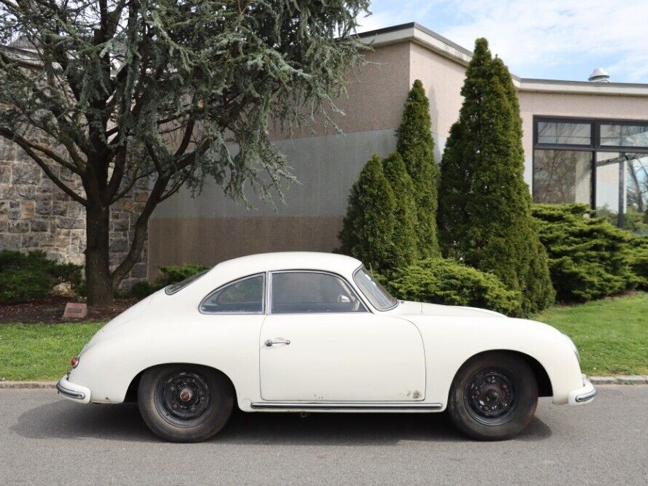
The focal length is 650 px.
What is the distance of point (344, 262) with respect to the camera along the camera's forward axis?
566 cm

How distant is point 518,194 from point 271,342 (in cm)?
712

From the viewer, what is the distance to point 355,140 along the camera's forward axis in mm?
12138

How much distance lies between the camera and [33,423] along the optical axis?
565 cm

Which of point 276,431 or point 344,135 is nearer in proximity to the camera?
point 276,431

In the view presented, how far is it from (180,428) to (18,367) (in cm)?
337

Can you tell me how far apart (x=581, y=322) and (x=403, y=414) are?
5.37m

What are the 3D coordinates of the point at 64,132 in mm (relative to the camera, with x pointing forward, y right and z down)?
(9096, -3650, -1556)

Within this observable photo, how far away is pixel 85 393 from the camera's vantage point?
510cm

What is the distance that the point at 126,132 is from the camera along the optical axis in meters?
9.52

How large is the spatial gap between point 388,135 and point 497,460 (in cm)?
784

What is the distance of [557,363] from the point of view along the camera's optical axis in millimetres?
5134

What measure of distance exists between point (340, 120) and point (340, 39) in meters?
2.41

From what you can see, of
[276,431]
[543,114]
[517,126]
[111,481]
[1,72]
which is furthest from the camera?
[543,114]

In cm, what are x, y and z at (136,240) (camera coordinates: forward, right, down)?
(1138, -329, -4)

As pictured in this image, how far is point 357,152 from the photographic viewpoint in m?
12.1

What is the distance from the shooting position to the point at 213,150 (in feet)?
31.4

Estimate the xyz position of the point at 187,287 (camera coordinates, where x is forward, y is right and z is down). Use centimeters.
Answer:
(552, -116, 38)

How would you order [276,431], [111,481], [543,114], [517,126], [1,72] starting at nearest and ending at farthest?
[111,481]
[276,431]
[1,72]
[517,126]
[543,114]

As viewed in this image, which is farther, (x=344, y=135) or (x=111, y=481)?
(x=344, y=135)

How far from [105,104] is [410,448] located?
24.9ft

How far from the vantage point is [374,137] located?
11.9m

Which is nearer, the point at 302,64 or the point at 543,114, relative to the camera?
the point at 302,64
